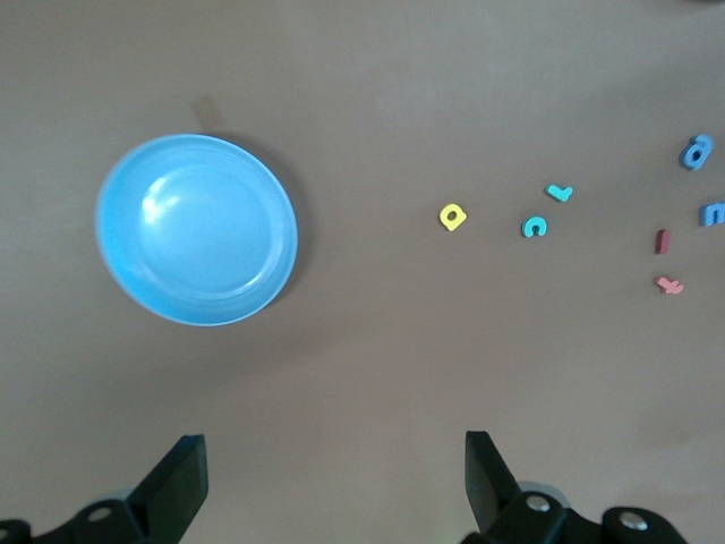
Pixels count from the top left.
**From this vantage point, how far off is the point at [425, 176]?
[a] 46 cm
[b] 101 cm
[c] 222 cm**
a

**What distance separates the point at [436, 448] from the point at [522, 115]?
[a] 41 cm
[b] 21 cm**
a

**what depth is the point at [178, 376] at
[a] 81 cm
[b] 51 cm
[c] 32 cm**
b

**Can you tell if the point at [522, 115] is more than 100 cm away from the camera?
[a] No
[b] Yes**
a

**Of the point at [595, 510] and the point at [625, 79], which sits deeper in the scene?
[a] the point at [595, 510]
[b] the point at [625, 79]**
a

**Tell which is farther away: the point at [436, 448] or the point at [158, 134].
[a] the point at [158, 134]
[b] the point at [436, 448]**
b

